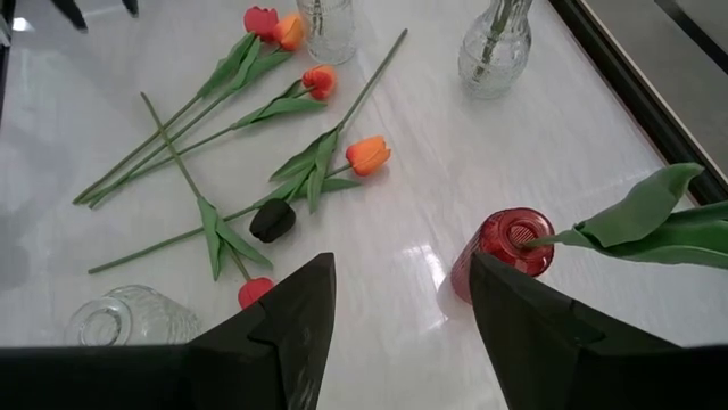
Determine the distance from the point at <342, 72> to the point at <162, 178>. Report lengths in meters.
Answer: 0.244 m
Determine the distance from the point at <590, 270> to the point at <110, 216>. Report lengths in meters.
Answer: 0.488 m
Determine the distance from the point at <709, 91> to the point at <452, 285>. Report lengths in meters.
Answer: 1.803 m
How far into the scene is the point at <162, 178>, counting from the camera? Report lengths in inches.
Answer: 16.0 in
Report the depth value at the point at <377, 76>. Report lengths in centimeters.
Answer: 45.5 cm
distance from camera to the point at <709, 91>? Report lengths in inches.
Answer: 58.4 in
